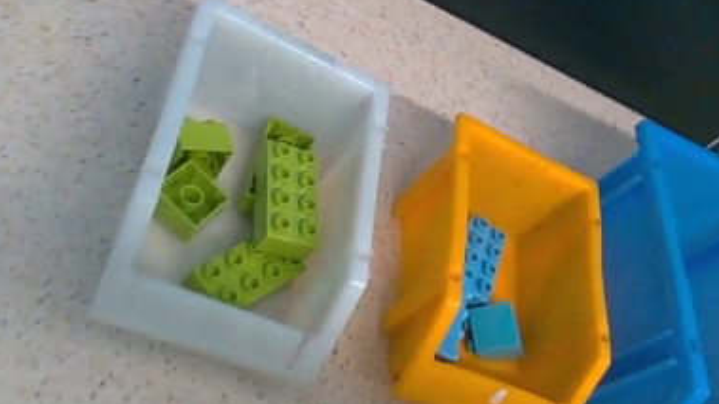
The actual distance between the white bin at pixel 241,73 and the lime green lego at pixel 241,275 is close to 12cm.
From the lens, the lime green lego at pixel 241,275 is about 41cm away.
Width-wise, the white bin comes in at 12cm.
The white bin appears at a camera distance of 43cm.
